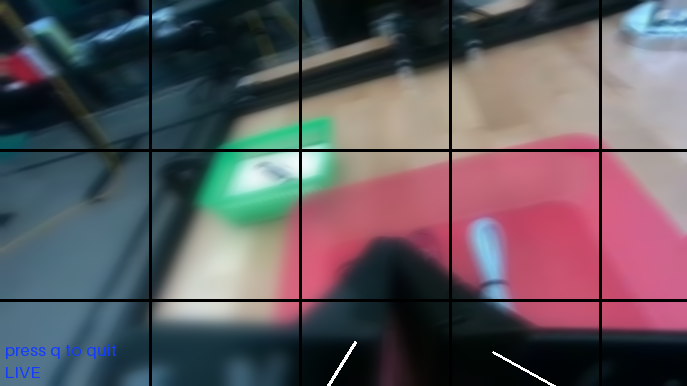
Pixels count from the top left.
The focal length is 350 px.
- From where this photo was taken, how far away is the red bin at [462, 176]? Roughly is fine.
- Approximately 30 cm.
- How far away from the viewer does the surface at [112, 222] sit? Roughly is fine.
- I'd say 210 cm.
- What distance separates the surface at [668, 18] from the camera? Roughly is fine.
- I'd estimate 42 cm.
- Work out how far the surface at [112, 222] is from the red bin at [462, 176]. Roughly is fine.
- Around 237 cm.
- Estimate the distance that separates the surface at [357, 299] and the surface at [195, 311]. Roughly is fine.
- Just about 33 cm.
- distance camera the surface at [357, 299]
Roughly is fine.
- It's about 7 cm away.
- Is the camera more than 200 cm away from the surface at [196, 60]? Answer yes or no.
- yes
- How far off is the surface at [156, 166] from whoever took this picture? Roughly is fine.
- Roughly 242 cm.
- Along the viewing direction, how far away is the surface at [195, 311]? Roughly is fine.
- Maybe 35 cm.
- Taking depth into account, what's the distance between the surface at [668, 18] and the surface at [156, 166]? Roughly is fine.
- It's about 265 cm.
